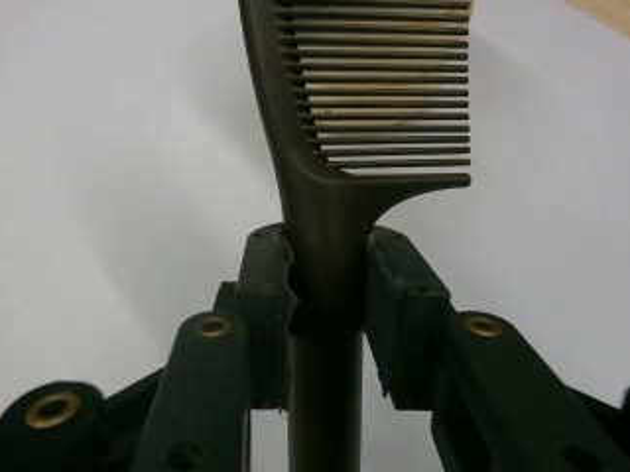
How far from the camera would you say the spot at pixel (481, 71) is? approximately 265 mm
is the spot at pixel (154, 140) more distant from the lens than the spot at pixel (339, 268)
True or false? true
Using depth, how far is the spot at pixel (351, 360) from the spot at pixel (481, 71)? approximately 230 mm
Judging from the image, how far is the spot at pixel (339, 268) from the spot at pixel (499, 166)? approximately 172 mm
